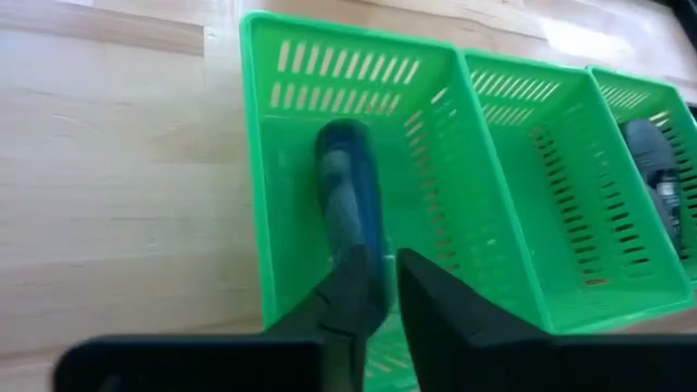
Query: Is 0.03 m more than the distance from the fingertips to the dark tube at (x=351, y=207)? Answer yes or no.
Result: No
